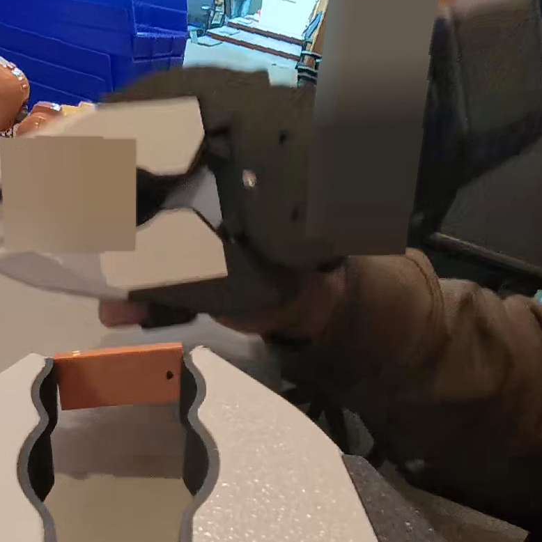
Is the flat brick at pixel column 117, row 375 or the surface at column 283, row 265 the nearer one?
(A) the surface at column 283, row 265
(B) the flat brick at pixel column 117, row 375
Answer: (B)
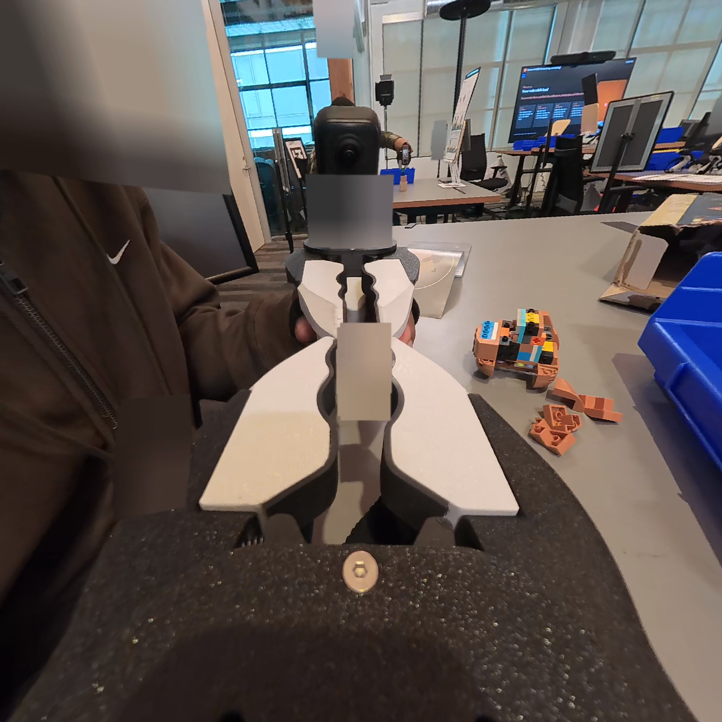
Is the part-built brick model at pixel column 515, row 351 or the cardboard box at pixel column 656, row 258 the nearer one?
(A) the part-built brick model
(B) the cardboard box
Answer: (A)
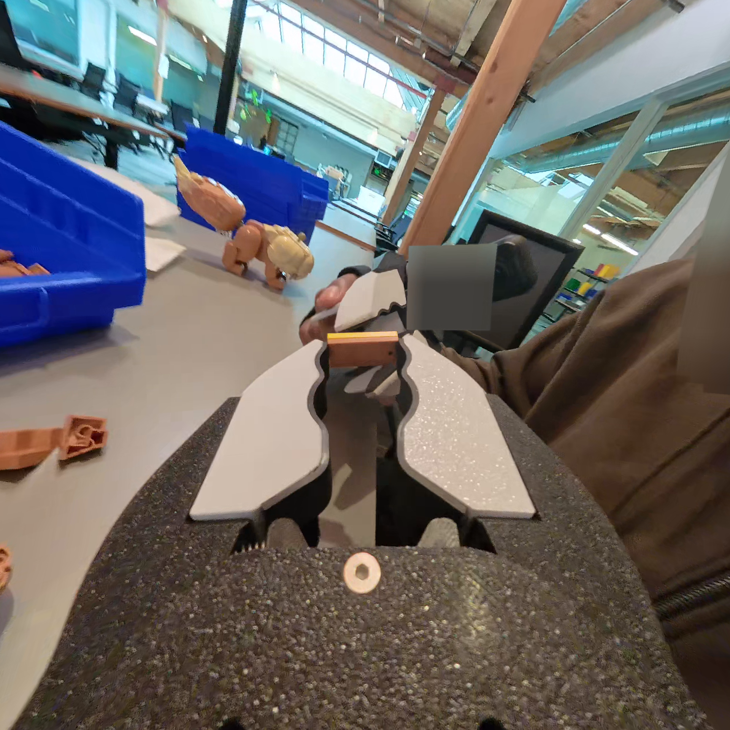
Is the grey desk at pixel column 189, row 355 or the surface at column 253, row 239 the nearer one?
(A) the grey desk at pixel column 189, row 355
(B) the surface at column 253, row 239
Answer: (A)
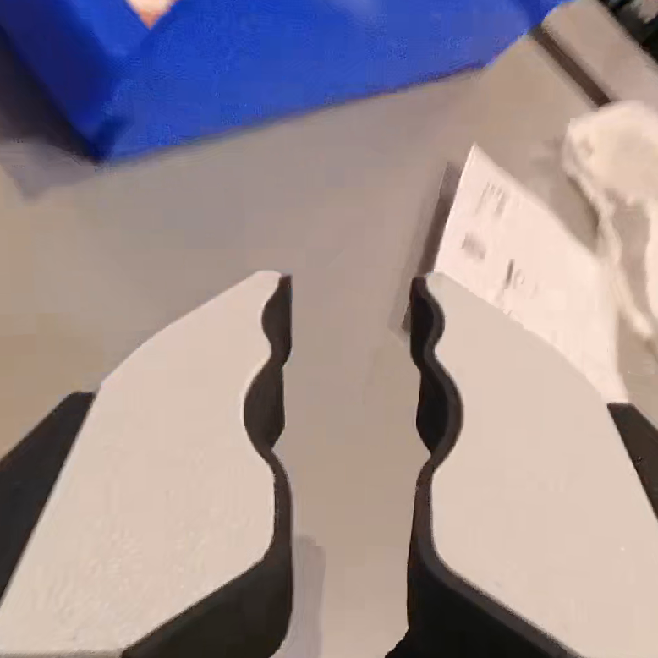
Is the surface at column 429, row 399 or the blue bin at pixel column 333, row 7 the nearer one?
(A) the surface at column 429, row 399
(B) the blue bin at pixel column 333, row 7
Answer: (A)
